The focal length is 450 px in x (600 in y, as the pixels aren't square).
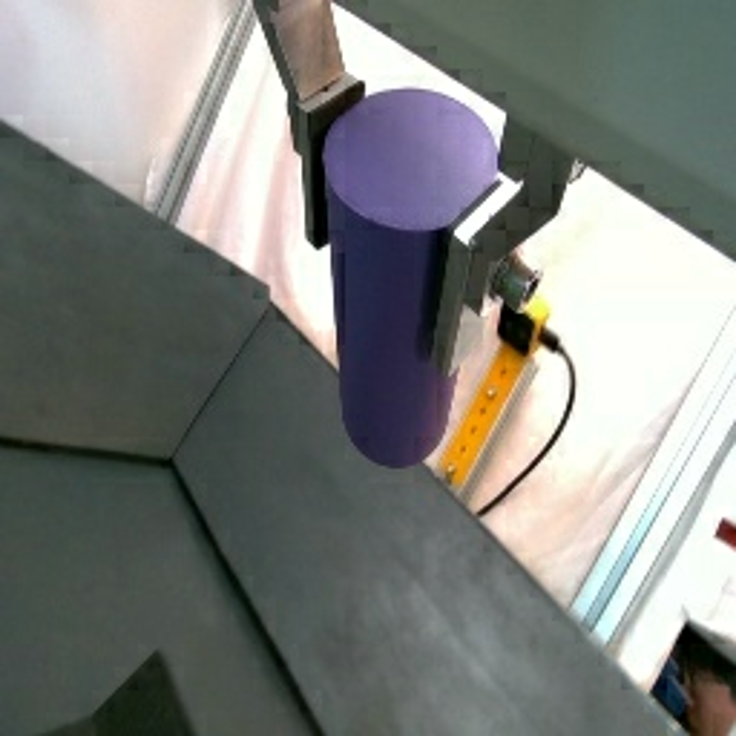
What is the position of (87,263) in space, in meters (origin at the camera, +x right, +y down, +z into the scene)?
(-0.262, -0.079, 0.431)

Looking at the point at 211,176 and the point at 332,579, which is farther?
the point at 211,176

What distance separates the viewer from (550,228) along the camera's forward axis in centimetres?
53.5

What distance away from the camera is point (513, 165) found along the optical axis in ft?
0.319

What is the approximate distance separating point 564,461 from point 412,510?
18.3 centimetres

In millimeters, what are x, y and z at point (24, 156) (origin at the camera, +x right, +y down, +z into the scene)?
(-300, -144, 399)

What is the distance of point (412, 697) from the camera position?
34.8 cm

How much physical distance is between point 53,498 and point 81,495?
2.4cm

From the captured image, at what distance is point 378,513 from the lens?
1.454 ft

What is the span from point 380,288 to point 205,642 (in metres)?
0.308

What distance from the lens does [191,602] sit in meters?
0.366

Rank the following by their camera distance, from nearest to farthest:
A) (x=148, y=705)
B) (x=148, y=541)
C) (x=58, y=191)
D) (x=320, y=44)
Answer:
(x=320, y=44) → (x=148, y=705) → (x=148, y=541) → (x=58, y=191)

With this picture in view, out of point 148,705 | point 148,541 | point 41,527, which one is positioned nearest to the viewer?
point 148,705

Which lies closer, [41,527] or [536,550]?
[41,527]

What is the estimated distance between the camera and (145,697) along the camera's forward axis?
25.1 cm

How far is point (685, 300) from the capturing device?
1.509ft

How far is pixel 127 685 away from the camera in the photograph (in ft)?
0.835

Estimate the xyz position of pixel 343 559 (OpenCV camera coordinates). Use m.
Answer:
(-0.014, 0.130, 0.414)

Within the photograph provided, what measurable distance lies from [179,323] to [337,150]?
0.434 meters

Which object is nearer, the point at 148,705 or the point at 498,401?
the point at 148,705

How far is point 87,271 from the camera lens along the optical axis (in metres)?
0.430

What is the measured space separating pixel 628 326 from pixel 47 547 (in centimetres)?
55.4

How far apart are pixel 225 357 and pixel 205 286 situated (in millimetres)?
70
